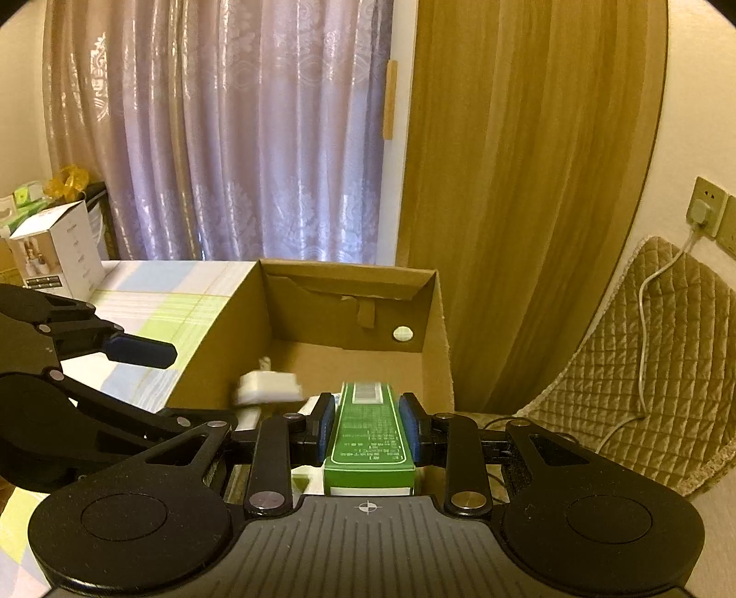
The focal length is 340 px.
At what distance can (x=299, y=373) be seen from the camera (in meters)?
0.424

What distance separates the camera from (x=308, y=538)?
0.048 meters

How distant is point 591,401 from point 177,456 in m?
0.727

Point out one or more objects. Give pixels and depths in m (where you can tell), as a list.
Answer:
- white carton (60, 257)
- medicine box (368, 433): 0.110 m
- cardboard box (354, 313): 0.420 m

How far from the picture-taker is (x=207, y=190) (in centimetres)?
134.2

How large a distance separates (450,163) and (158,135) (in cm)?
129.6

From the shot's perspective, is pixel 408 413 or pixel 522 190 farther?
pixel 522 190

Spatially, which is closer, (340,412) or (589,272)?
(340,412)

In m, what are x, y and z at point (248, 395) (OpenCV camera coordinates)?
(-0.113, 0.072, 0.306)

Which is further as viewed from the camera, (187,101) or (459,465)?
(187,101)

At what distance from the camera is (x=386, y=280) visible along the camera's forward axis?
386 millimetres

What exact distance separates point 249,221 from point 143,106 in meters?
0.767

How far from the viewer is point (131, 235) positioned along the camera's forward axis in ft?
4.693

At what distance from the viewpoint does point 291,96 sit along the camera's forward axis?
1.130 m

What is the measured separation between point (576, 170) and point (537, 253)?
18.4cm

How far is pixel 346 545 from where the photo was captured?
0.047 meters

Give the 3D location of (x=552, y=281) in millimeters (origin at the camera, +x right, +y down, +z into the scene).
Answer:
(390, -78, 653)

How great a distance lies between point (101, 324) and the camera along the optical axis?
6.19 inches
